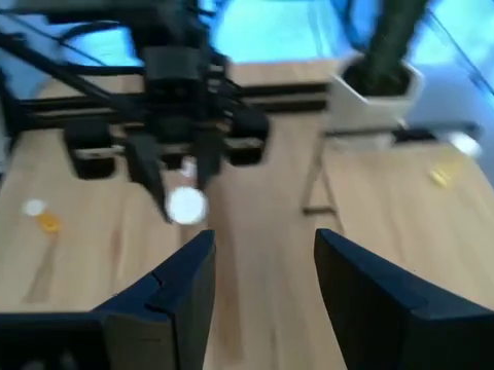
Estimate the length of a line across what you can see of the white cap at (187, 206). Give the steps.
True size ≈ 2.6 cm
Opposite edges: (187, 187), (187, 224)
Size in the image = 224 - 187 = 37 px
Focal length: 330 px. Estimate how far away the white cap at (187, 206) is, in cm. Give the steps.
Distance from the camera = focal length · true size / size in the image = 330 · 2.6 / 37 = 23.2 cm
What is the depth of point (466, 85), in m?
2.078
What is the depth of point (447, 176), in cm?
40.9
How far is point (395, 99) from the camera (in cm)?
52.9
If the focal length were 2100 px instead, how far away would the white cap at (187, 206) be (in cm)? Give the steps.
Distance from the camera = focal length · true size / size in the image = 2100 · 2.6 / 37 = 147.6 cm
